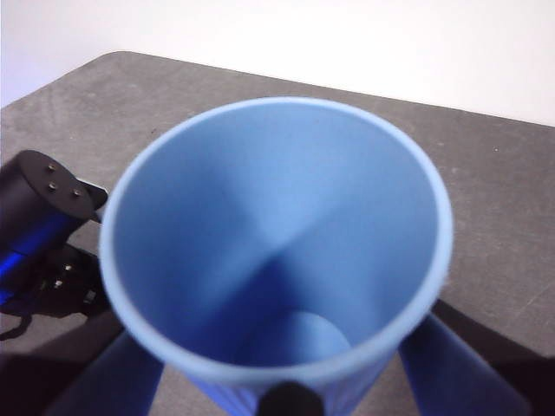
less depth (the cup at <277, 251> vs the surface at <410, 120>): cup at <277, 251>
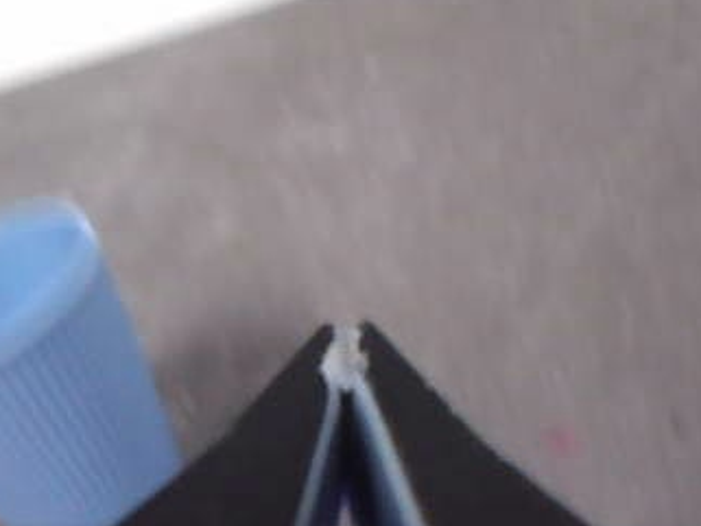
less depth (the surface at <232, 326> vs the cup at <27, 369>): cup at <27, 369>
